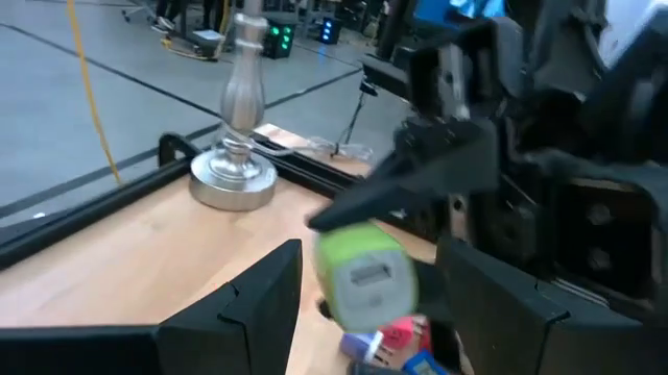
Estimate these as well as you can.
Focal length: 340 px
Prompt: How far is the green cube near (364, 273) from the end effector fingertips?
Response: 0.8 centimeters

